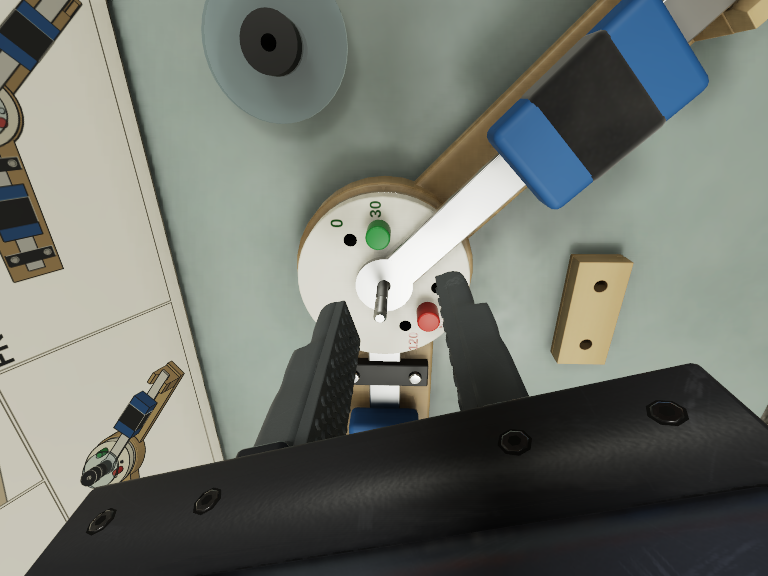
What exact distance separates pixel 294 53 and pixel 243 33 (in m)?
0.023

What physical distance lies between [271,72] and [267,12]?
0.023 m

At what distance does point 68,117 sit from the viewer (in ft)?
0.598

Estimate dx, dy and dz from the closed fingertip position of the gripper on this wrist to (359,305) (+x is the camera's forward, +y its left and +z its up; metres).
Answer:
(0.061, 0.018, -0.001)

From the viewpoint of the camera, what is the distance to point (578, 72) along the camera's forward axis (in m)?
0.144

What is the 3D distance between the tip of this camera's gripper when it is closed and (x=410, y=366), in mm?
94

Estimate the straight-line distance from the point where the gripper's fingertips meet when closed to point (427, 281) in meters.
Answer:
0.057

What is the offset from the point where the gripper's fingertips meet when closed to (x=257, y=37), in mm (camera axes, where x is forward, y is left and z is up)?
(19, 61, 120)

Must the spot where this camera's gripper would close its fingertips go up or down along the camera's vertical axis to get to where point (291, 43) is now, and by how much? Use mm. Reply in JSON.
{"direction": "up", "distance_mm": 117}

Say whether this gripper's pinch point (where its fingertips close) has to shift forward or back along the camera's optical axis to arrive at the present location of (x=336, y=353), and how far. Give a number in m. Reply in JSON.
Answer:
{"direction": "back", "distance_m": 0.029}

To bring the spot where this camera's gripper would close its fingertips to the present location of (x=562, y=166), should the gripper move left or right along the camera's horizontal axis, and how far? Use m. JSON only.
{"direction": "right", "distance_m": 0.067}

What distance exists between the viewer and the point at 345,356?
0.134m

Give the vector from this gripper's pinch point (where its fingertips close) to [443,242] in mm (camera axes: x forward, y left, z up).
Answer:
(39, -25, 31)

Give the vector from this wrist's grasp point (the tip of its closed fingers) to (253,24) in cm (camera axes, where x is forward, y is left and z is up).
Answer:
(1.7, 6.2, 12.4)

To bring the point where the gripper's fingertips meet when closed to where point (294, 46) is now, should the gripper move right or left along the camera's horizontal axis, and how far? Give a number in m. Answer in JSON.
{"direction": "left", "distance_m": 0.045}

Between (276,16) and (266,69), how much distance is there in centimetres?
2.1

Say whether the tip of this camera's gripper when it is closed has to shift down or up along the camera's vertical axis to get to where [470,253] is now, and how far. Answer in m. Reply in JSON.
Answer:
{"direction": "up", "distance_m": 0.027}

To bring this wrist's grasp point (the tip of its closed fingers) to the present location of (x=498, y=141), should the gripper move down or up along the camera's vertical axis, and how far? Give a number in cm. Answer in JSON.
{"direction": "up", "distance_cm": 6.7}

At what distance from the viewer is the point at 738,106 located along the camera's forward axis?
19.8cm

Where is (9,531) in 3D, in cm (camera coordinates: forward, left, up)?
(19.9, 18.9, -12.3)
